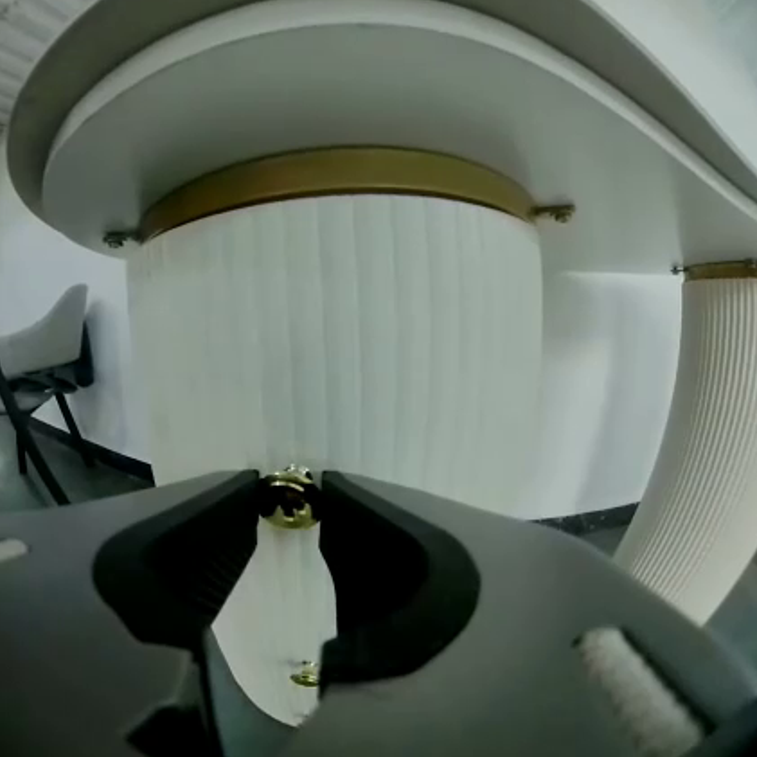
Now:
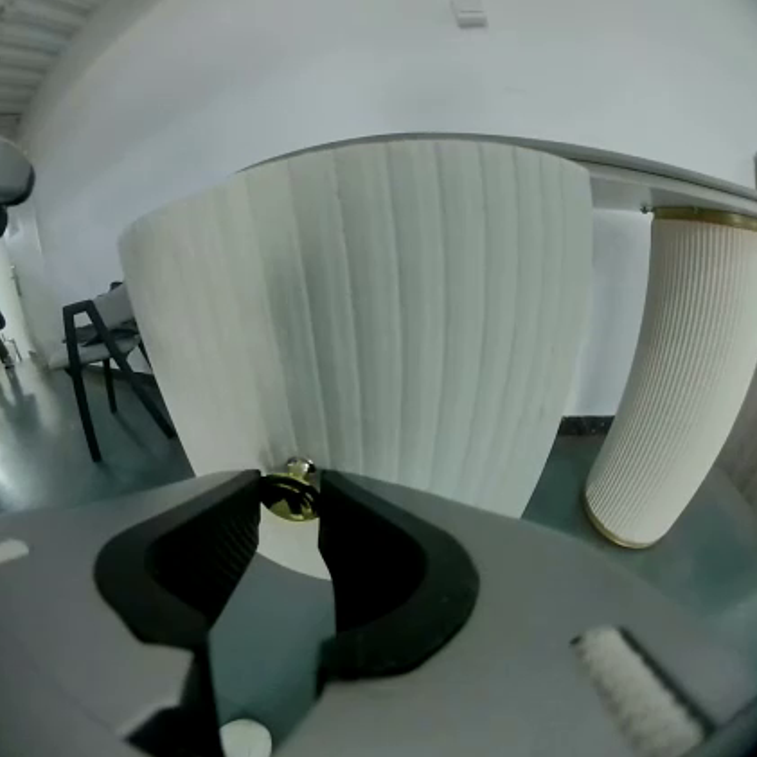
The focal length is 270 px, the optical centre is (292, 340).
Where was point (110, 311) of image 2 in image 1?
[10, 357]
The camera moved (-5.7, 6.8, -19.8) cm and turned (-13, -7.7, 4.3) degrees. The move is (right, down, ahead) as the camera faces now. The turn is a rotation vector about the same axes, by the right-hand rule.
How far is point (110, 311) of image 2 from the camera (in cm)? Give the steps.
In image 1: (10, 357)
Lens distortion: too large to triangulate
Depth ≈ 83.6 cm
